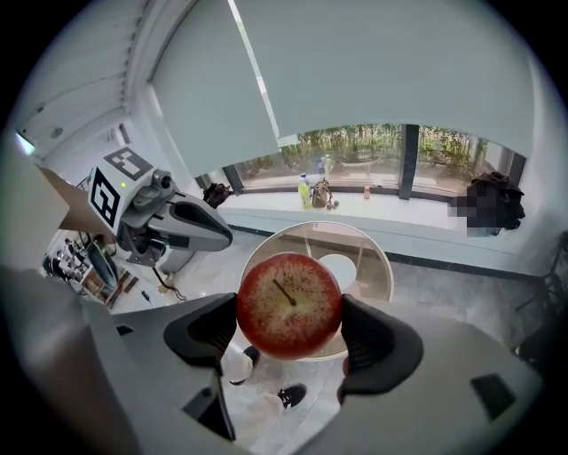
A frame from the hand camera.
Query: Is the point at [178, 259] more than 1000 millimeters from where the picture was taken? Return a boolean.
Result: true
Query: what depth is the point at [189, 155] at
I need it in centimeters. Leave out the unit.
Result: 158.9
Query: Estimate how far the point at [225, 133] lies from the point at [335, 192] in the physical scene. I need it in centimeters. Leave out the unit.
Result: 118.7
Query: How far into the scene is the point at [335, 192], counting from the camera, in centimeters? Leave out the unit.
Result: 109.6
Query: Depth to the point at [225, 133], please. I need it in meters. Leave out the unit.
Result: 1.095
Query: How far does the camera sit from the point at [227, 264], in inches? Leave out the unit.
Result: 55.8
